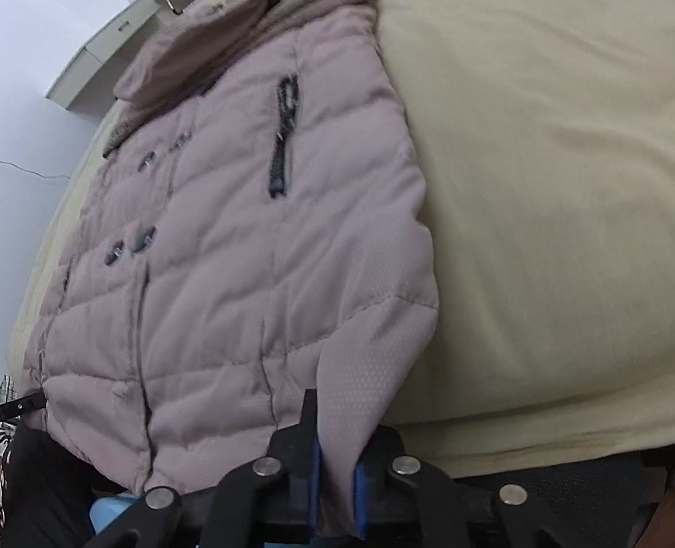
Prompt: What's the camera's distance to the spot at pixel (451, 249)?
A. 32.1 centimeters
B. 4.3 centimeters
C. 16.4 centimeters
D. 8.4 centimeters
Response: C

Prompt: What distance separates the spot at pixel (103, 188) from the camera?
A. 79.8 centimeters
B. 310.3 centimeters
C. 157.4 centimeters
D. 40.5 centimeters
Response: D

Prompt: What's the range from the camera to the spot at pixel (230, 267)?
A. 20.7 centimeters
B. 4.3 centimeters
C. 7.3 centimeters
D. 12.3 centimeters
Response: A

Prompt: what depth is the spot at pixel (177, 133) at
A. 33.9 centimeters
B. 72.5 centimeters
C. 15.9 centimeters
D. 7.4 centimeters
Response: A

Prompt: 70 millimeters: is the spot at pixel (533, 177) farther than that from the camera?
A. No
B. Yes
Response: B

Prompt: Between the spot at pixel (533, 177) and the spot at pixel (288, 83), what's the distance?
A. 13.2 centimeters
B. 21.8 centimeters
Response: B

